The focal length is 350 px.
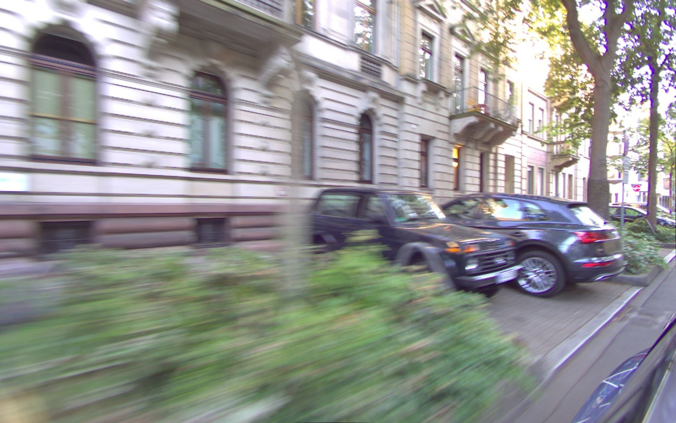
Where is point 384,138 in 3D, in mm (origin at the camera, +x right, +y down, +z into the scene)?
(1669, -2174, 11501)

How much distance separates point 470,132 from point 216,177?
1144cm

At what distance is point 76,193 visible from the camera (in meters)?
6.19

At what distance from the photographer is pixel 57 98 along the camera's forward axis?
20.6 feet

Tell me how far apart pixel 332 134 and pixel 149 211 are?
5225 millimetres

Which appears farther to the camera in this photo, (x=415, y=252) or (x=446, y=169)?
(x=446, y=169)

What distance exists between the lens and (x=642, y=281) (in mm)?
6797

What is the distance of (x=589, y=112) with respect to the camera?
50.4 feet

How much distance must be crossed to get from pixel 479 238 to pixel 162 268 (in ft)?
17.2

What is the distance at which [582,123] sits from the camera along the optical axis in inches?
650

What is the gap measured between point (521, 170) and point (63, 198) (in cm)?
1944

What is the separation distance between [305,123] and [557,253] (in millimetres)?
5191

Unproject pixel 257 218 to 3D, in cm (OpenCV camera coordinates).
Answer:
(-182, 26, 836)

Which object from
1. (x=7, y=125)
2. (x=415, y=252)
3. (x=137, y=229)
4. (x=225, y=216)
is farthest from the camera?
(x=225, y=216)

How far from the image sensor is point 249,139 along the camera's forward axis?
8.26 m

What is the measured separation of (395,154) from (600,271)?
743cm

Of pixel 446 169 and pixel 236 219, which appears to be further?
pixel 446 169

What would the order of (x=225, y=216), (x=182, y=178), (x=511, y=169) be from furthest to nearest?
(x=511, y=169), (x=225, y=216), (x=182, y=178)

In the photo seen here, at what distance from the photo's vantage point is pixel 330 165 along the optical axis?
993 cm

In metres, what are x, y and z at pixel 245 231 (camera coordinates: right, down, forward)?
(-2.06, 0.53, 8.15)

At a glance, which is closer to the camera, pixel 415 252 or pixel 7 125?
pixel 415 252

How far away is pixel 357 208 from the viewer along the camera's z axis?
583cm

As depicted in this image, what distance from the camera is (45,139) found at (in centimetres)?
624
